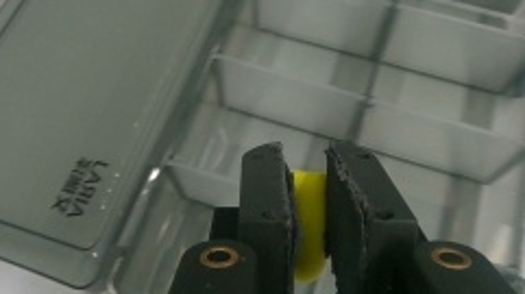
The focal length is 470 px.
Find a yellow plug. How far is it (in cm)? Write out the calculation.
Position in the image: (306, 179)
Endpoints: (310, 173), (310, 282)
Size in pixels = 282 - 173 = 109 px
True size ≈ 2.3 cm
Distance = focal length * true size / size in pixels = 470 * 2.3 / 109 = 9.9 cm
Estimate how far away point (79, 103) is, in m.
0.231
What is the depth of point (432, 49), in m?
0.217
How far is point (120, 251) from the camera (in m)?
0.169
